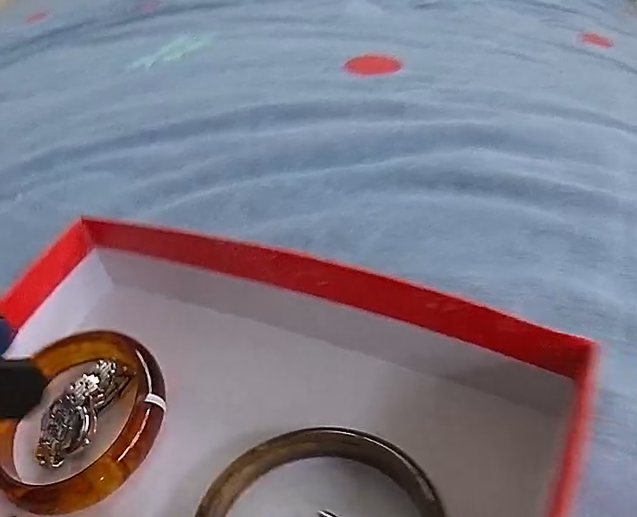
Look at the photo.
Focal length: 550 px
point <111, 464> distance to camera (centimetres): 15.4
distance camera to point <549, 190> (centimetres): 25.6
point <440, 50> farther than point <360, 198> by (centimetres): 18.3
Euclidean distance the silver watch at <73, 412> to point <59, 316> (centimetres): 4.8
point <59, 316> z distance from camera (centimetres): 20.7
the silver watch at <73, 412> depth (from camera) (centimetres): 17.5
